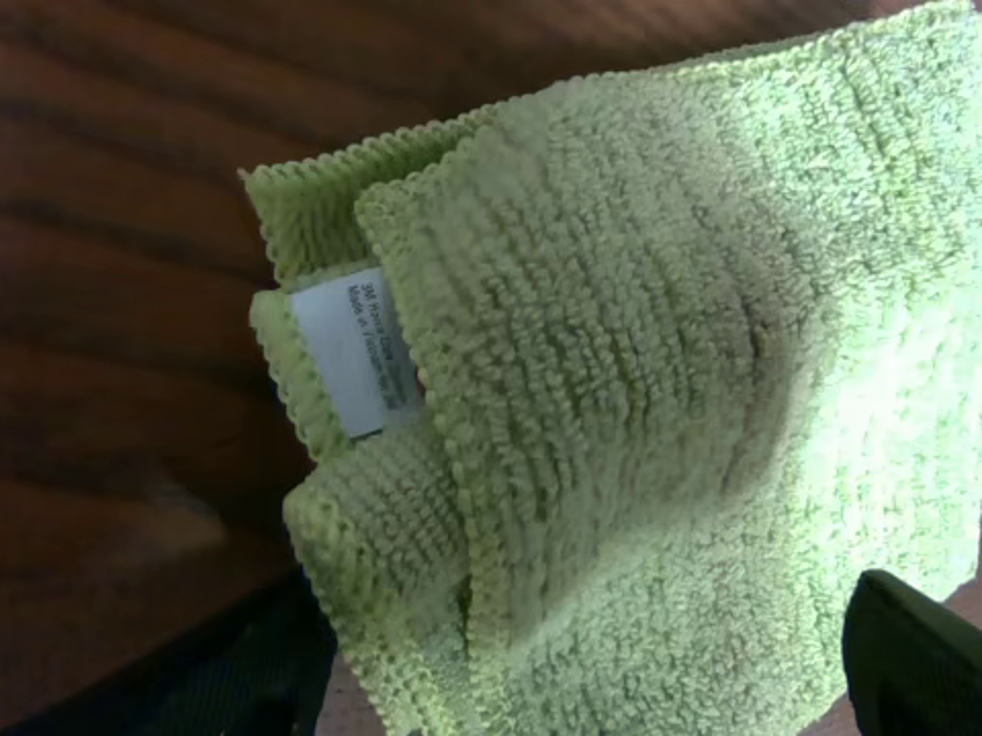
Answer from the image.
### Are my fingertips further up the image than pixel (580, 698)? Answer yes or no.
Yes

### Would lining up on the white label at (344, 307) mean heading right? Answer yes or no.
No

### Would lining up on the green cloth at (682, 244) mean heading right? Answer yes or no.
Yes

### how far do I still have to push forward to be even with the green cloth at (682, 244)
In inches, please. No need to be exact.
1

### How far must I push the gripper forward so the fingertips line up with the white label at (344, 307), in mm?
11

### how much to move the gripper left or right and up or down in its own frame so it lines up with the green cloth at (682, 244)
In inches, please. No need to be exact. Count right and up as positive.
(1, 2)

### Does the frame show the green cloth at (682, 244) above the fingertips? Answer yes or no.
Yes

